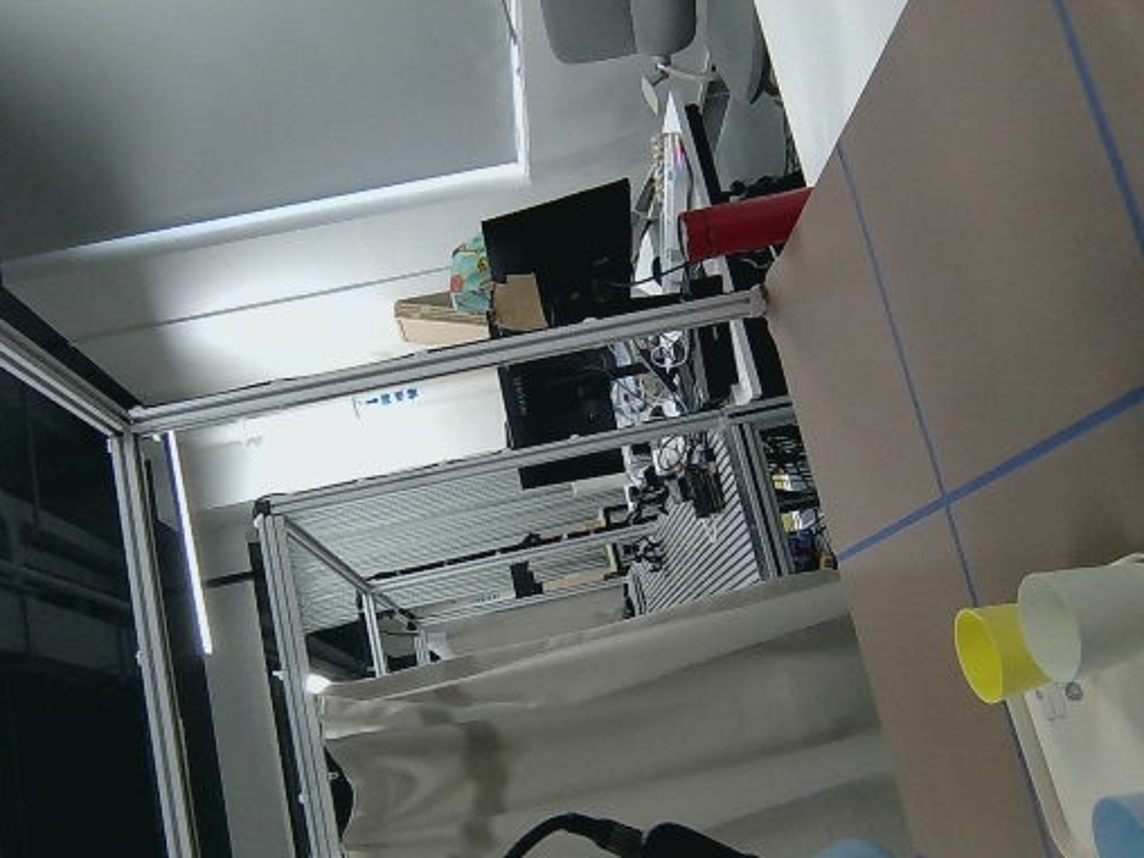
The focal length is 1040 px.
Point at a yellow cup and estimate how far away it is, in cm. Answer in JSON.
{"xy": [1001, 667], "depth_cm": 78.6}
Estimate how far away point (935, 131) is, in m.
0.888
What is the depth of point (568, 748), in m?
1.965
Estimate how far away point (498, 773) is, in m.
1.958
